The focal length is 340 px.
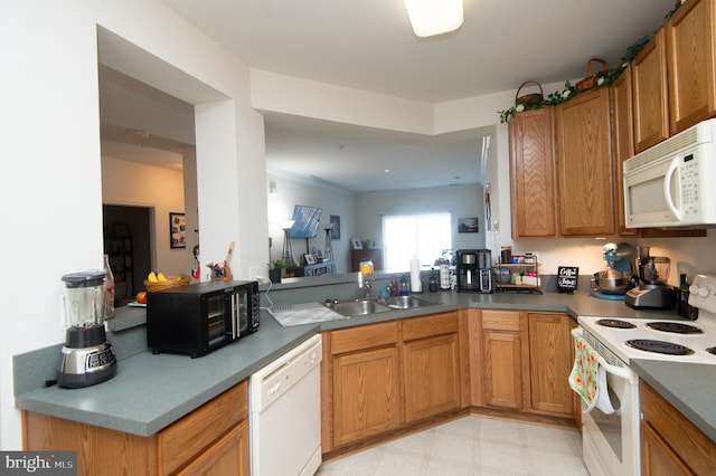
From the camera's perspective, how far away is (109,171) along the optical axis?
4461mm

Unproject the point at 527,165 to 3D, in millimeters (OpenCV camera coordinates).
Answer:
(1251, -533, 2480)

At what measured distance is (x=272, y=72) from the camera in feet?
7.72

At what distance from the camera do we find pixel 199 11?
1719 millimetres

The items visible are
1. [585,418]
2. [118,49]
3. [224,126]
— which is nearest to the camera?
[118,49]

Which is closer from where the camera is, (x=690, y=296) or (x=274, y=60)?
(x=690, y=296)

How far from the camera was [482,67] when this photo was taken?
2346 millimetres

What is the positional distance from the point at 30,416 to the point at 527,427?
103 inches

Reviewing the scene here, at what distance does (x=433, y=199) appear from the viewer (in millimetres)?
8039

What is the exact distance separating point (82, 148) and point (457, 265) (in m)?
2.47

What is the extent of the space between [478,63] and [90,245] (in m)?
2.43

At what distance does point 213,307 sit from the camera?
58.6 inches

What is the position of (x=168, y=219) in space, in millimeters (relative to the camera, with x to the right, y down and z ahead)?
(-3038, -296, 5383)

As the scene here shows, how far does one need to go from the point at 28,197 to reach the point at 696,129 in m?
2.38

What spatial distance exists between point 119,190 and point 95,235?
4.00m

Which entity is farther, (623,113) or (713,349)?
(623,113)

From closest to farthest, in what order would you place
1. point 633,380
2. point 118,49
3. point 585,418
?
1. point 633,380
2. point 118,49
3. point 585,418

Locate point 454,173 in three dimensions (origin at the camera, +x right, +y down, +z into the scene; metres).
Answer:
(1.82, -1.21, 6.33)

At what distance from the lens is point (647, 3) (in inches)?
68.9

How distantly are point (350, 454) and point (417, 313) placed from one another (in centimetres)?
95

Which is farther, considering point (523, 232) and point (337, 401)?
point (523, 232)

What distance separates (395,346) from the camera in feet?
7.03

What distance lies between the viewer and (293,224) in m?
5.44
